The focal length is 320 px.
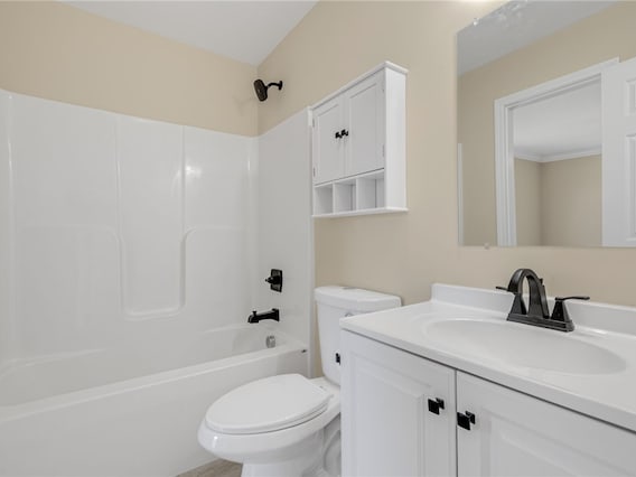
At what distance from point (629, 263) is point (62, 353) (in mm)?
2619

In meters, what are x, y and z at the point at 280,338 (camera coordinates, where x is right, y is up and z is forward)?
(-0.24, -0.66, 2.11)

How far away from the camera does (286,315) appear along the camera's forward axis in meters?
2.12

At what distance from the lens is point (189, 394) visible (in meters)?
1.53

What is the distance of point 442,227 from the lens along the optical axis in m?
1.24

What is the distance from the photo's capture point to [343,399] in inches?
39.3

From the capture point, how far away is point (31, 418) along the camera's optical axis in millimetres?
1232

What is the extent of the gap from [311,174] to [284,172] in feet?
1.22

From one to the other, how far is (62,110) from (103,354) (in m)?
1.51

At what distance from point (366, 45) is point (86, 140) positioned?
176cm

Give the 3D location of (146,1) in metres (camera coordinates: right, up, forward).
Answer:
(-1.03, 1.42, 1.93)

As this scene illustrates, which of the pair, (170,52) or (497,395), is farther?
(170,52)

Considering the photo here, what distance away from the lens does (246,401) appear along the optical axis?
129cm

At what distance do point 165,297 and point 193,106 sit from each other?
139 centimetres

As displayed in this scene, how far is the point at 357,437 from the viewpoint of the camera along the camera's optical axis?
941 mm

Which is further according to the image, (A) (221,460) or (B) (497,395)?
(A) (221,460)

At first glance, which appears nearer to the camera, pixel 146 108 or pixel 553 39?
pixel 553 39

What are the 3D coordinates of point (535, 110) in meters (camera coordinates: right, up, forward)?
(0.68, 0.40, 1.00)

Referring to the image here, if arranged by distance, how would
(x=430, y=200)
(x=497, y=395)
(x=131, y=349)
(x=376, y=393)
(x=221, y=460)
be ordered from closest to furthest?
(x=497, y=395) → (x=376, y=393) → (x=430, y=200) → (x=221, y=460) → (x=131, y=349)

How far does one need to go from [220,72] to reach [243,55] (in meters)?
0.22

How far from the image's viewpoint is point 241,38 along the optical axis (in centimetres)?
228

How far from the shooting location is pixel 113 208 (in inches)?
81.7

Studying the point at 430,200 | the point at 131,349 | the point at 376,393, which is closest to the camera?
the point at 376,393
